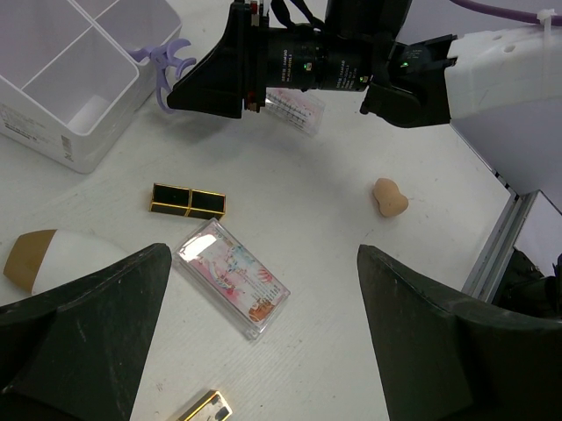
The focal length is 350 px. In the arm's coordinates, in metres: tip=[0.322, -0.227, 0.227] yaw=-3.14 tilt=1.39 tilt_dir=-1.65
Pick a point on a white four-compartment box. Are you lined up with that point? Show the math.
White four-compartment box: at (73, 87)
Going straight down, the gripper lands at: (177, 328)
Error right in the picture ≈ -0.135 m
Error up in the picture ≈ 0.197 m
Picture right, in the arm's axes = (cos(yaw), sin(yaw)) = (cos(-3.14), sin(-3.14)) = (-1.000, -0.002)
Picture up, in the arm's axes = (-sin(yaw), cos(yaw)) = (0.002, -1.000)
Move = error right * picture right + error up * picture up = -0.135 * (-1.000, -0.002) + 0.197 * (0.002, -1.000) = (0.135, -0.197) m
Goal = tip + move = (0.322, -0.227) + (0.135, -0.197) = (0.457, -0.424) m
Distance to move = sqrt(0.135^2 + (-0.197)^2) = 0.239 m
Lined up (within 0.02 m)? 0.239 >= 0.02, so no
